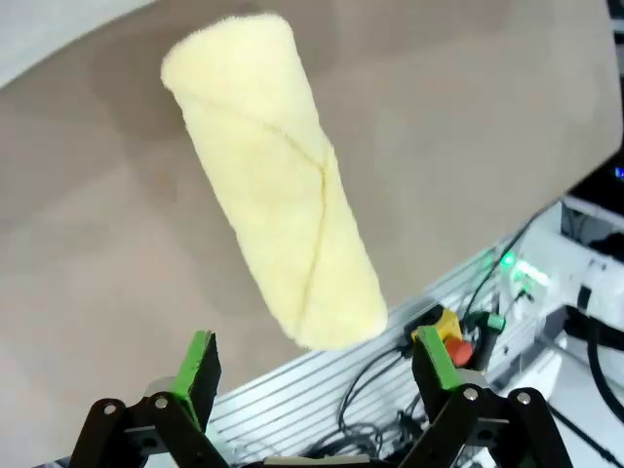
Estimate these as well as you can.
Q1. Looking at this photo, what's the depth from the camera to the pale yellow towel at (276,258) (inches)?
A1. Estimated at 8.2 inches.

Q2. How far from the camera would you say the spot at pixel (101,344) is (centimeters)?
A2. The spot at pixel (101,344) sits about 23.6 centimeters away.

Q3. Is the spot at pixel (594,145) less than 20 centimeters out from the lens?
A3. no

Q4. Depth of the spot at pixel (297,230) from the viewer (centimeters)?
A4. I'd estimate 19.5 centimeters.

